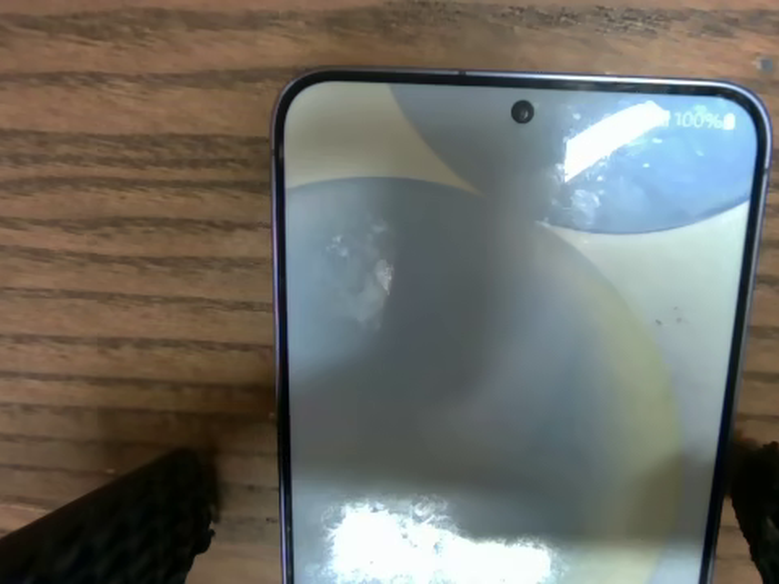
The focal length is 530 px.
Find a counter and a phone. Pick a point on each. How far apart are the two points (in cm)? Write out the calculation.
Counter: pixel (104, 244), depth ~ 9.0 cm
Phone: pixel (520, 325), depth ~ 8.5 cm
Gap across the image ~ 7.2 cm
Depth gap = 9.0 - 8.5 = 0.5 cm
Distance = sqrt(gap across the image**2 + depth gap**2) = sqrt(7.2**2 + 0.5**2) = 7.2 cm
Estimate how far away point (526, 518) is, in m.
0.090
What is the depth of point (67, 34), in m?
0.084
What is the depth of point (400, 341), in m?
0.085
